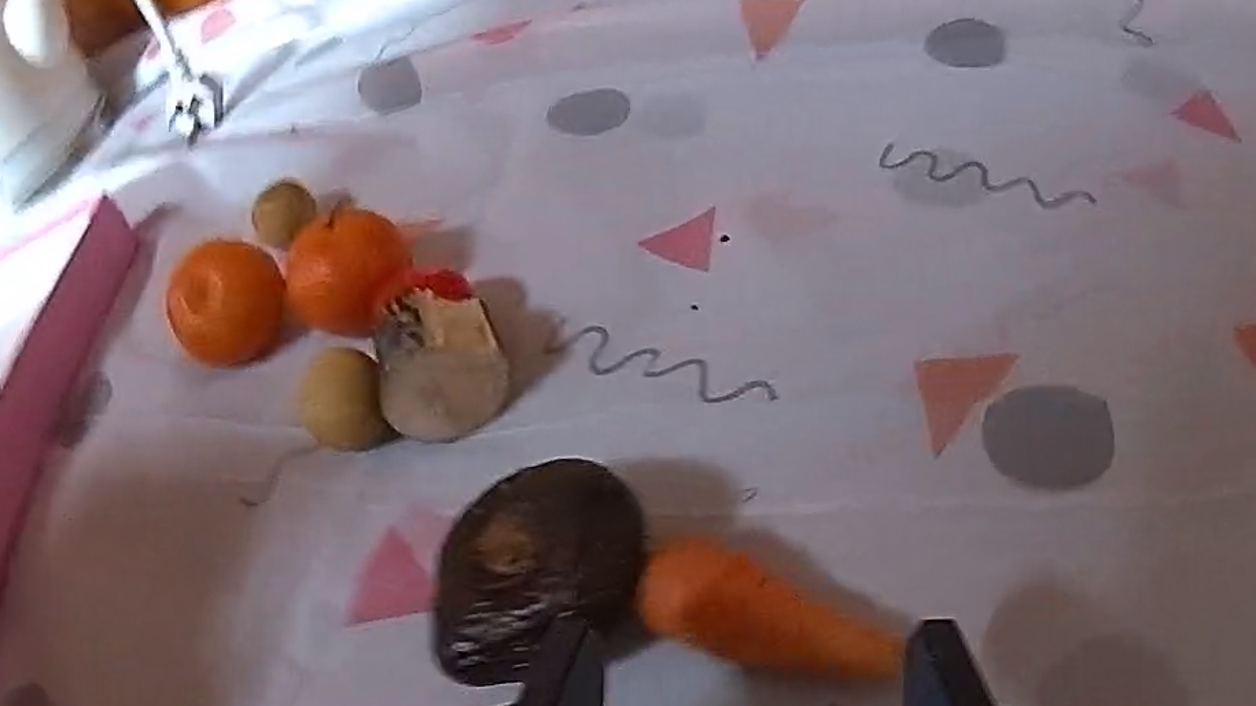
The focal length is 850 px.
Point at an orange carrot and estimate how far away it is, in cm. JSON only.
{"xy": [704, 592], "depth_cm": 15.2}
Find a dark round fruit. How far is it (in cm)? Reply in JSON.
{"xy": [552, 543], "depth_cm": 15.2}
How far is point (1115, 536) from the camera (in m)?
0.165
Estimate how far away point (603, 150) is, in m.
0.280
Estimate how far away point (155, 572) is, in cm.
18.7
